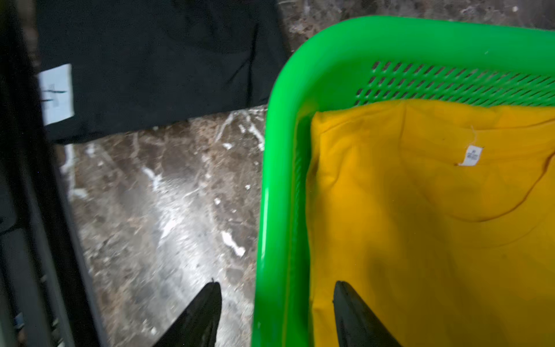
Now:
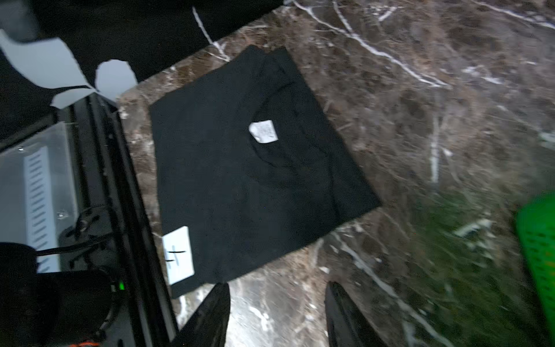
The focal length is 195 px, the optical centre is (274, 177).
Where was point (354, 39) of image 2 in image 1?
out of view
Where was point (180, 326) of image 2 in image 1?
[65, 175]
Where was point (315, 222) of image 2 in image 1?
[224, 93]
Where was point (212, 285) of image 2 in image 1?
[103, 141]
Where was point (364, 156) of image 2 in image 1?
[299, 40]
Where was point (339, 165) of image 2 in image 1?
[265, 39]
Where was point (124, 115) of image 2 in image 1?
out of view
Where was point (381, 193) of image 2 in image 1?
hidden
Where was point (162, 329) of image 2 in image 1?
[44, 175]
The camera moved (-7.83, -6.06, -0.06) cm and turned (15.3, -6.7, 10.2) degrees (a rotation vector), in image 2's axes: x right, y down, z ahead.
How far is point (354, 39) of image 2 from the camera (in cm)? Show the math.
In image 1: out of view, so can't triangulate
Depth by eye ≈ 30.5 cm
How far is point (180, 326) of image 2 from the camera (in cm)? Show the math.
In image 1: (65, 175)
Lens distortion: small, but non-square pixels can throw off triangulation
Depth by eye ≈ 20.4 cm
